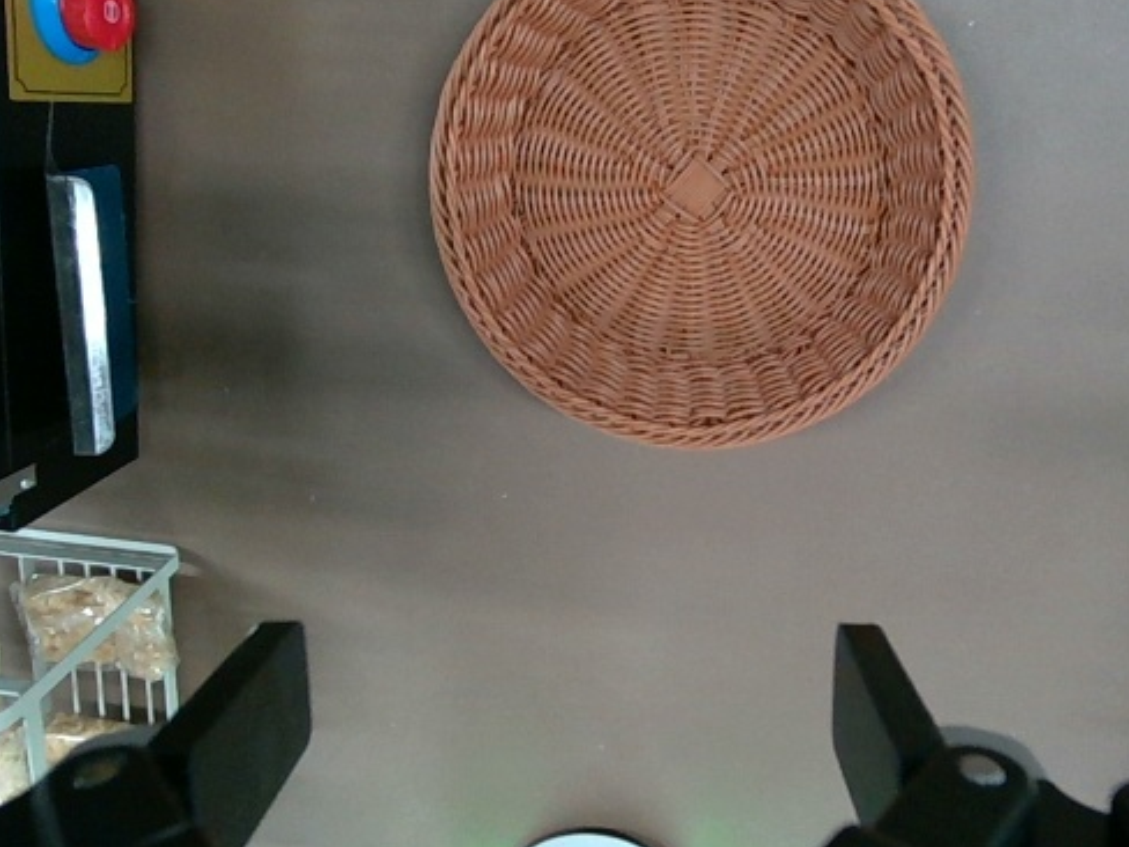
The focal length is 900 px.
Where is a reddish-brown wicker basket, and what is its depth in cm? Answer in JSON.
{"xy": [702, 146], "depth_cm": 51.6}
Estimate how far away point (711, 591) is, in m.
0.617
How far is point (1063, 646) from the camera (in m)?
0.609
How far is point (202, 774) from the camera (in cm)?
11.4
